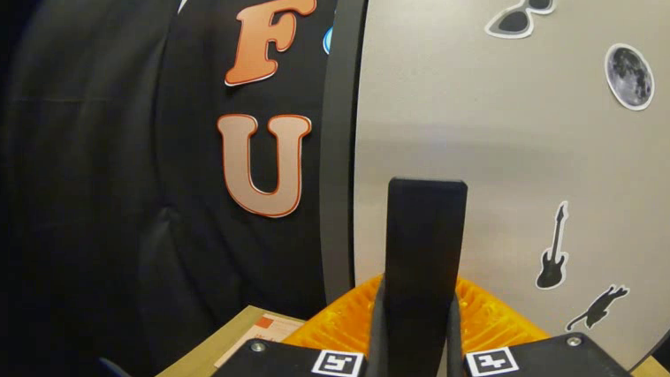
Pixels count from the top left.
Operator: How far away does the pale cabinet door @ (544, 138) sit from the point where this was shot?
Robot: 11.3 cm.
